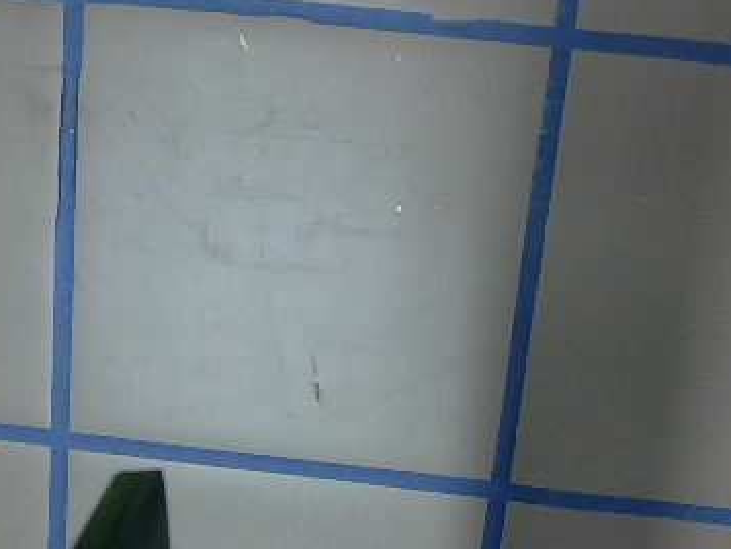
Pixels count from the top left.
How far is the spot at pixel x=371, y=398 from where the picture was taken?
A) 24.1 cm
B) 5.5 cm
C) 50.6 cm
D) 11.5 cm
C) 50.6 cm
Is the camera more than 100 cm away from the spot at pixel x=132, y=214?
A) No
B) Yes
A) No
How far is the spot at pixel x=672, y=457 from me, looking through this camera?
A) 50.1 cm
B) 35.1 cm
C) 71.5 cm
A) 50.1 cm
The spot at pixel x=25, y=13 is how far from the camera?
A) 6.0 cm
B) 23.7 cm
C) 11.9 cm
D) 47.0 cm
D) 47.0 cm
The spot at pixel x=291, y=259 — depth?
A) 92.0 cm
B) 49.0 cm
B) 49.0 cm
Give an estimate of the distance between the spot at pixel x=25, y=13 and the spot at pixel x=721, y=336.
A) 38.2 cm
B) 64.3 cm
A) 38.2 cm
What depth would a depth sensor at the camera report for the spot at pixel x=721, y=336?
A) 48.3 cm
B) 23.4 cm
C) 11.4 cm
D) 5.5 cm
A) 48.3 cm
